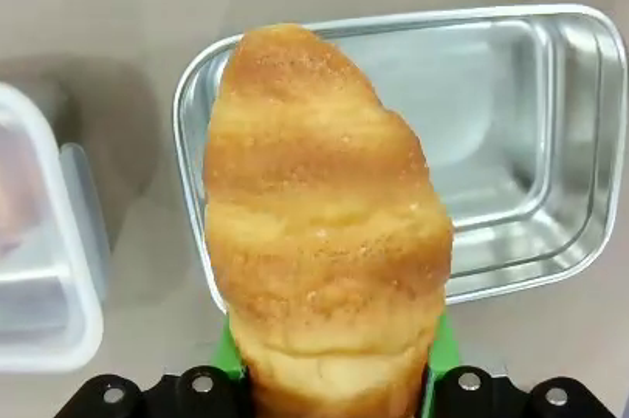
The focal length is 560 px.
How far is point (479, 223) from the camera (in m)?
0.282
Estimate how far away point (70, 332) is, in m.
0.229
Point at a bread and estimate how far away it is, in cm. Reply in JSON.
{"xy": [329, 226], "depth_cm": 10.2}
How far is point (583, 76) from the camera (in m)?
0.239
